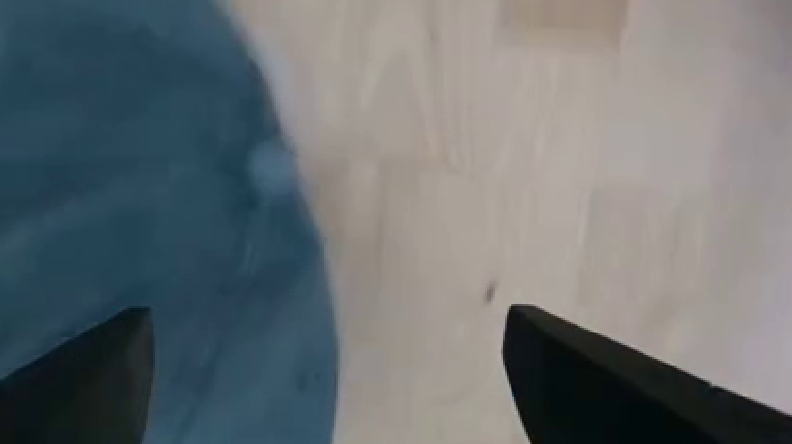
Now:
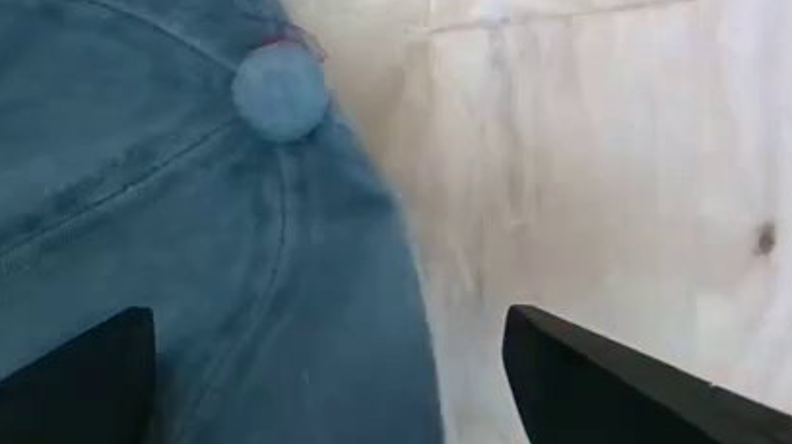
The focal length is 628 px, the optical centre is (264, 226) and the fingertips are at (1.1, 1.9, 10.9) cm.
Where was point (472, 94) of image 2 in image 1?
[365, 194]
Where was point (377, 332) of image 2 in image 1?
[307, 312]
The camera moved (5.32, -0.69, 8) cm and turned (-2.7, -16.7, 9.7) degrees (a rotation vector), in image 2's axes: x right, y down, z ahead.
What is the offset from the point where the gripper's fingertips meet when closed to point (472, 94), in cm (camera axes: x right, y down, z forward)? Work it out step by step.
Match in image 1: (365, 194)
Lens distortion: small
Corrected for the turn = (365, 194) rotated by (2.7, 16.7, -9.7) degrees = (558, 125)
Parallax in x = 558 − 472 = 86 px
Pixels from centre = 558 − 264 = 294 px
Depth = (focal length × move right − pixels from centre × move ahead) / parallax = (628 × 5.32 − 294 × 8) / 86 = (3340.96 − 2352) / 86 = 988.96 / 86 = 11.5 cm
Right of the camera = (x − centre x) × depth / focal length = (472 − 264) × 11.5 / 628 = 3.8 cm
Down from the camera = (y − centre y) × depth / focal length = (94 − 226) × 11.5 / 628 = -2.4 cm
From the fingertips = (right, down, depth) − fingertips = (3.8, -2.4, 11.5) − (1.1, 1.9, 10.9) = (2.7, -4.3, 0.6) cm
Between the fingers? no
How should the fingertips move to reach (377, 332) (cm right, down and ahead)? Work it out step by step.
Match in image 1: (307, 312)
Lens distortion: small
Corrected for the turn = (307, 312) rotated by (2.7, 16.7, -9.7) degrees = (511, 262)
Parallax in x = 511 − 377 = 134 px
Pixels from centre = 511 − 264 = 247 px
Depth = (focal length × move right − pixels from centre × move ahead) / parallax = (628 × 5.32 − 247 × 8) / 134 = (3340.96 − 1976) / 134 = 1364.96 / 134 = 10.2 cm
Right of the camera = (x − centre x) × depth / focal length = (377 − 264) × 10.2 / 628 = 1.8 cm
Down from the camera = (y − centre y) × depth / focal length = (332 − 226) × 10.2 / 628 = 1.7 cm
From the fingertips = (right, down, depth) − fingertips = (1.8, 1.7, 10.2) − (1.1, 1.9, 10.9) = (0.7, -0.2, -0.7) cm
Between the fingers? yes
